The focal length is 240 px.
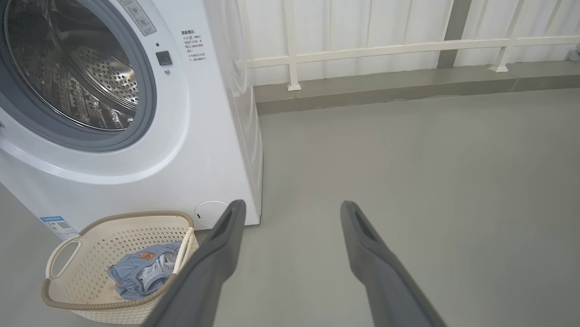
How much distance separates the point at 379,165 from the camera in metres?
0.805

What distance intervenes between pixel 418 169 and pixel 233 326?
670 millimetres

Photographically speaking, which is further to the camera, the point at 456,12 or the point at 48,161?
the point at 456,12

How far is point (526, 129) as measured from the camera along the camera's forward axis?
877 millimetres

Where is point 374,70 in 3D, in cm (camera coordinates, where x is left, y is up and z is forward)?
(-45.4, 49.6, 132.0)

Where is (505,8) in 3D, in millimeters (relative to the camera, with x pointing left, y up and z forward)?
(-949, 682, 1049)

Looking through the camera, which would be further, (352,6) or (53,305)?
(352,6)

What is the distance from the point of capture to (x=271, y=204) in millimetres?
710

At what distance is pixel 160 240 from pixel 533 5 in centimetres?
170.5

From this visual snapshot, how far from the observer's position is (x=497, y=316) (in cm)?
42.7

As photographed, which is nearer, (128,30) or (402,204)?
(128,30)

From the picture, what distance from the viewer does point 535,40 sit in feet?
3.604

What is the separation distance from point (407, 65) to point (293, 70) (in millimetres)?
636

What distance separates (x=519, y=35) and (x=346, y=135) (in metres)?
0.990

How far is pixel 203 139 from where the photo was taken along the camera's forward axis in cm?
46.9

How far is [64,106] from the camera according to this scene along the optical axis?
510 millimetres

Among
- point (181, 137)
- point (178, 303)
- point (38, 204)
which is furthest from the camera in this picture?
point (38, 204)

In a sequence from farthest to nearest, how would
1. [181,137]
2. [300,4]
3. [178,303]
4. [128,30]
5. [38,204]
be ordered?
[300,4] > [38,204] > [181,137] > [128,30] > [178,303]

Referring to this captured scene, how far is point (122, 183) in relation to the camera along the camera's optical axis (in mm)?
524

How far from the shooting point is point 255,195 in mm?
601

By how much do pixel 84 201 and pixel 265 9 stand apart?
994 millimetres

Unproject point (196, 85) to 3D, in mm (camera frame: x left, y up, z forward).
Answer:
(158, 130, 407)

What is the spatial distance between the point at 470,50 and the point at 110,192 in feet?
5.359
